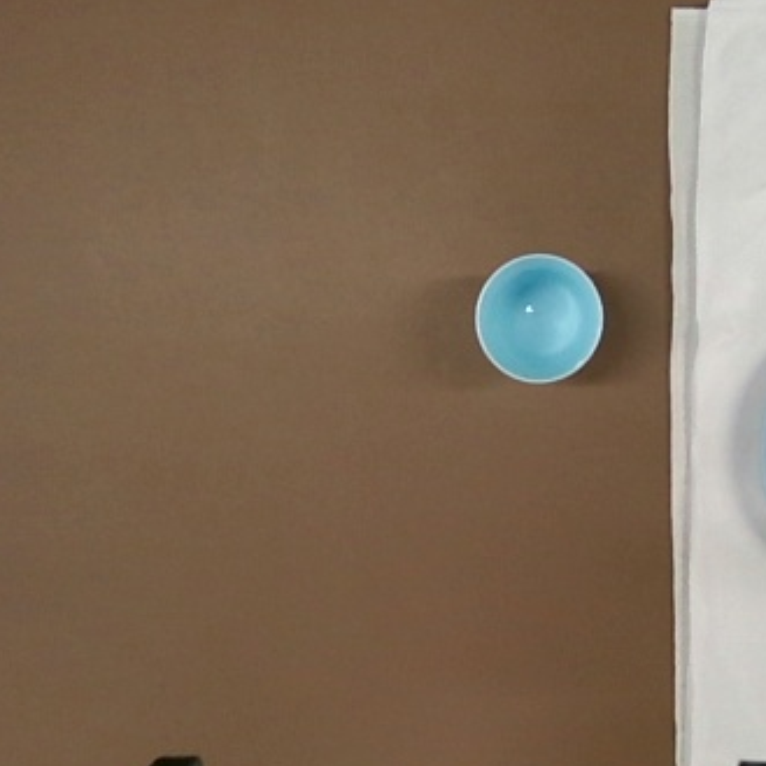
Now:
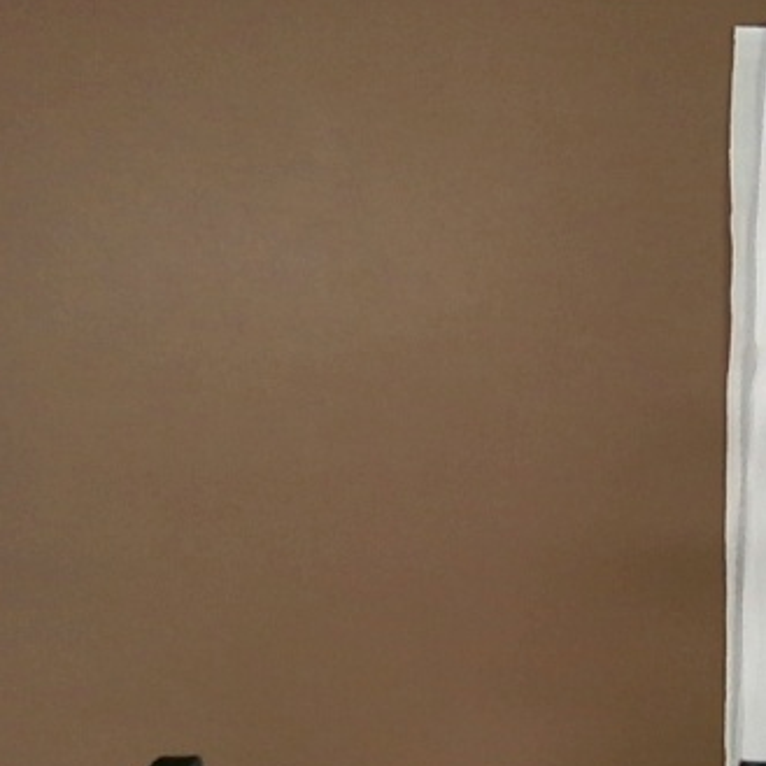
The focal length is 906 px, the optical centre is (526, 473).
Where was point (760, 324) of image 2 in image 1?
[701, 303]
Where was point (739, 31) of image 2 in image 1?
[676, 13]
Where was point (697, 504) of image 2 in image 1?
[643, 482]
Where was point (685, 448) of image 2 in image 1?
[630, 426]
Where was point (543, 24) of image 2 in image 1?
[482, 8]
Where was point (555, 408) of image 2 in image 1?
[501, 389]
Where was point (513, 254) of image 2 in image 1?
[456, 237]
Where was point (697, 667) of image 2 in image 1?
[646, 643]
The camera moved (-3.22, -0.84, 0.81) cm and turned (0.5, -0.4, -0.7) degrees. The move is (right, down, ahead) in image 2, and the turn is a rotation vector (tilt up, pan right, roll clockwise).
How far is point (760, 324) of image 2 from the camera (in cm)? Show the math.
Match in image 1: (701, 303)
Lens distortion: small
With the camera's turn undone = (701, 303) rotated by (-0.5, 0.4, 0.7) degrees = (709, 313)
Shift in x = 709 - 760 = -51 px
Pixels from centre = 709 - 526 = 183 px
Depth = (focal length × move right - pixels from centre × move ahead) / shift = (906 × (-3.22) - 183 × 0.81) / (-51) = (-2917.32 - 148.23) / (-51) = -3065.55 / (-51) = 60.1 cm
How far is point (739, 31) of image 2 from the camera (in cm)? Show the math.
Match in image 1: (676, 13)
Lens distortion: small
With the camera's turn undone = (676, 13) rotated by (-0.5, 0.4, 0.7) degrees = (687, 24)
Shift in x = 687 - 739 = -52 px
Pixels from centre = 687 - 526 = 161 px
Depth = (focal length × move right - pixels from centre × move ahead) / shift = (906 × (-3.22) - 161 × 0.81) / (-52) = (-2917.32 - 130.41) / (-52) = -3047.73 / (-52) = 58.6 cm
